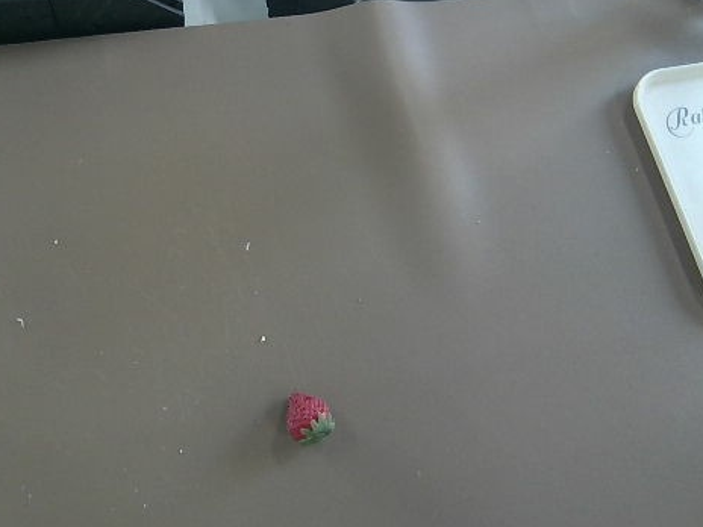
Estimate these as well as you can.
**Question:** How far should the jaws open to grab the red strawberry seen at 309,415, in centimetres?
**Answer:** My estimate is 3.2cm.

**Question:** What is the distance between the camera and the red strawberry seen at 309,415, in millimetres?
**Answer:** 487mm.

